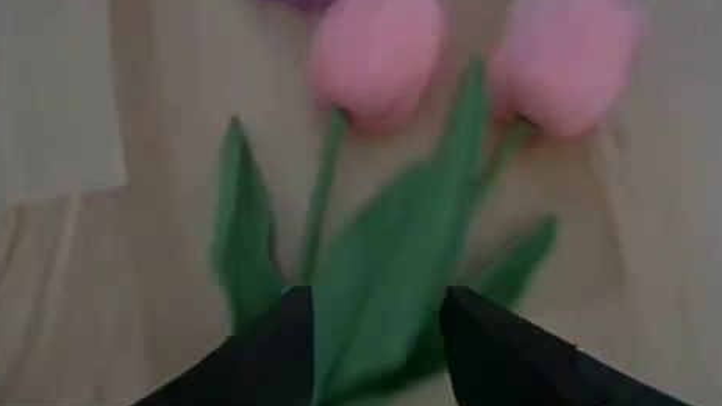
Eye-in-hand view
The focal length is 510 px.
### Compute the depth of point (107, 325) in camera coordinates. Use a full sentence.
Relative to the camera, point (107, 325) sits at a depth of 14.3 cm.

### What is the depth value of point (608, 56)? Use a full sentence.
The distance from the camera to point (608, 56) is 13.7 cm.

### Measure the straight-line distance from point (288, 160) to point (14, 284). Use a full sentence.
Between point (288, 160) and point (14, 284), the distance is 9.0 cm.

